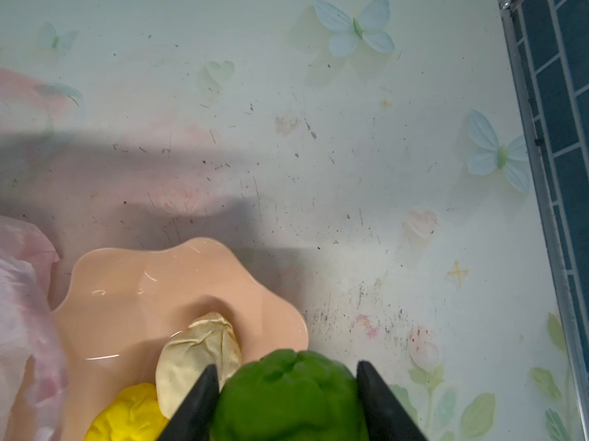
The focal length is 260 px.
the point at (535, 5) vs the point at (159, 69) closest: The point at (159, 69).
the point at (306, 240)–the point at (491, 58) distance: 356 mm.
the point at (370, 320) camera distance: 289 mm.
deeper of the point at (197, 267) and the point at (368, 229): The point at (368, 229).
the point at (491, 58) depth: 377 mm.
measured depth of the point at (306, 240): 297 mm.
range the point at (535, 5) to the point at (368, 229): 443 mm.
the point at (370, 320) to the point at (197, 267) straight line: 191 mm.
